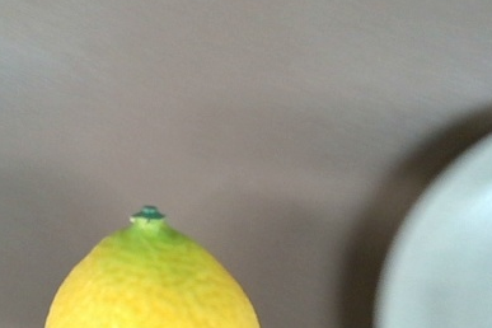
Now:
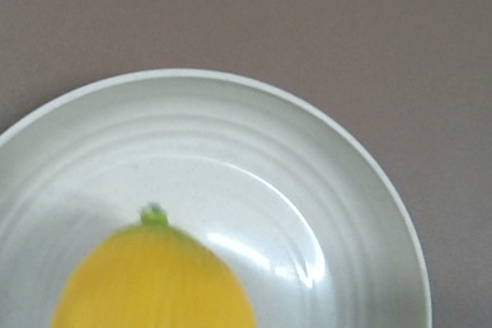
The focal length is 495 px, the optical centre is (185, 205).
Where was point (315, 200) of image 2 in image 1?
out of view
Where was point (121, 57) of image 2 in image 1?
out of view
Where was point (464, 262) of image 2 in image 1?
out of view
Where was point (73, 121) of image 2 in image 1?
[483, 158]
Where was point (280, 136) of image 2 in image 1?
out of view
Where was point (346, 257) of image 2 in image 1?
out of view
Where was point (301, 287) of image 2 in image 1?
out of view
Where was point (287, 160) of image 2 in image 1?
out of view
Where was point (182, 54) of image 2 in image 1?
out of view
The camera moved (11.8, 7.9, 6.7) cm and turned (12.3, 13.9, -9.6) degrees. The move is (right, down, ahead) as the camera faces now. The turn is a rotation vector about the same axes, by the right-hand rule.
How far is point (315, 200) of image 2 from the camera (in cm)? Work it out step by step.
Match in image 1: out of view, so can't triangulate
Estimated depth ~ 20.7 cm
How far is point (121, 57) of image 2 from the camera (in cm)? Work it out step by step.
Match in image 1: out of view, so can't triangulate
Estimated depth ~ 20.0 cm
